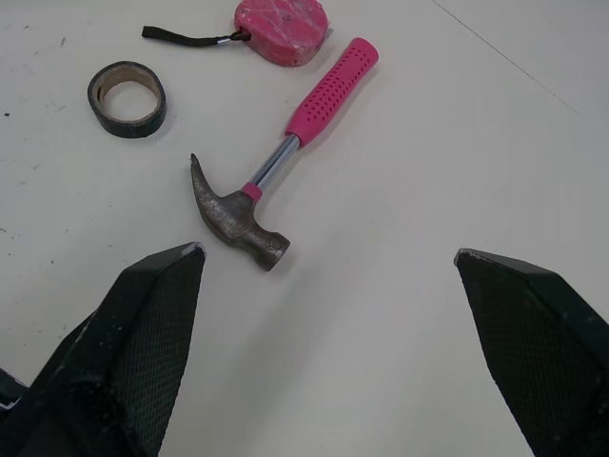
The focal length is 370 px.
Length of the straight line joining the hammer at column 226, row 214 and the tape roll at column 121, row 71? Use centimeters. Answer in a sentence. The actual distance between the hammer at column 226, row 214 and the tape roll at column 121, row 71 is close to 10.7 centimeters.
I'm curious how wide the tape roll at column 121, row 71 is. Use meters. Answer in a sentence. The tape roll at column 121, row 71 is roughly 0.040 meters across.
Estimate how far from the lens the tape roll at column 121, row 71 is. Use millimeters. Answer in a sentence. The depth of the tape roll at column 121, row 71 is 212 millimeters.
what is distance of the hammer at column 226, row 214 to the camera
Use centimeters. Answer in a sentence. The camera sees the hammer at column 226, row 214 at a depth of 19.6 centimeters.
